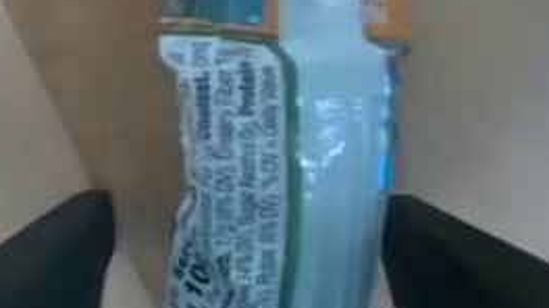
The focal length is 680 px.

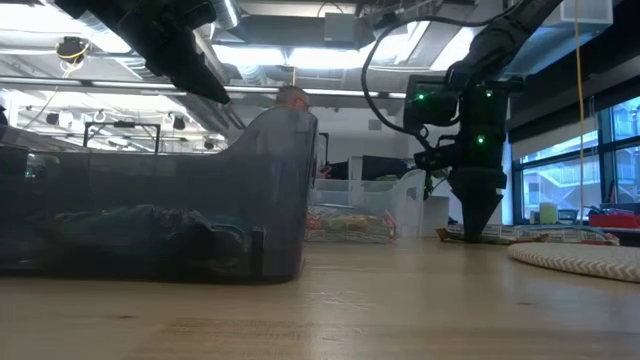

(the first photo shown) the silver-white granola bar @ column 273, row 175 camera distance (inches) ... 3
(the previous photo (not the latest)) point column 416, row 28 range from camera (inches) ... 4
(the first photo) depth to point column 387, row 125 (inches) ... 4
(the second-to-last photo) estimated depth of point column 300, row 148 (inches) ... 3
